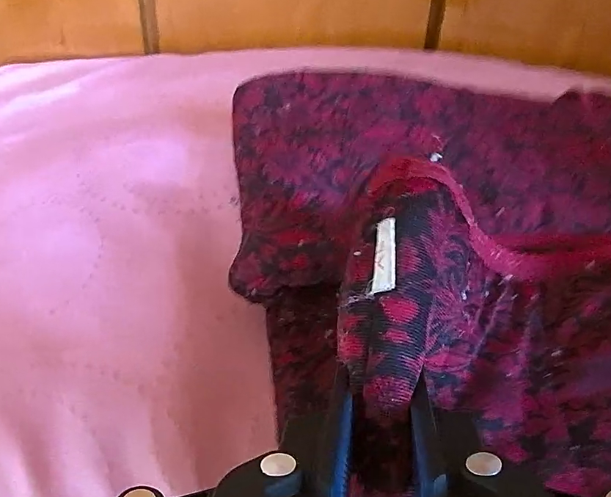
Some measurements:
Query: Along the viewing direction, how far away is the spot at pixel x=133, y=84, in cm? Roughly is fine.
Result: 41 cm
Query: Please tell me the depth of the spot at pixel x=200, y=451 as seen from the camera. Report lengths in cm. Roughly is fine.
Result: 15 cm
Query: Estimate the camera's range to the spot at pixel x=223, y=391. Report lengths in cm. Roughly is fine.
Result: 16 cm
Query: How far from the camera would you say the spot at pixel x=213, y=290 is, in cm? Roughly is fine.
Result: 20 cm
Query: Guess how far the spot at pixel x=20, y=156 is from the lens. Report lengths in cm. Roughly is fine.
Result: 31 cm
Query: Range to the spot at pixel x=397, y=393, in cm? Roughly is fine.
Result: 10 cm
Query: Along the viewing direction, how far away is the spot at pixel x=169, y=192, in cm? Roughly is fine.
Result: 26 cm
